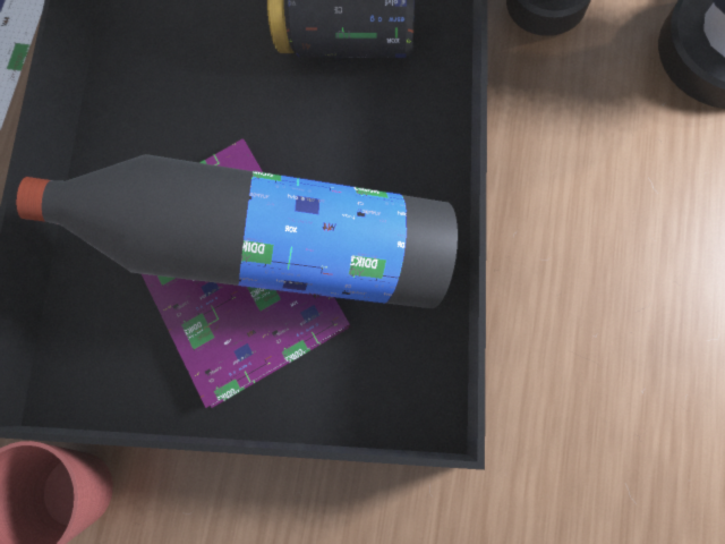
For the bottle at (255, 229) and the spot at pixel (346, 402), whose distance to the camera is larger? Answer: the spot at pixel (346, 402)
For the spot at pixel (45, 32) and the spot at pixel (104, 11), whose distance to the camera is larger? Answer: the spot at pixel (104, 11)
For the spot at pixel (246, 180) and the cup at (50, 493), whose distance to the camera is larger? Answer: the cup at (50, 493)
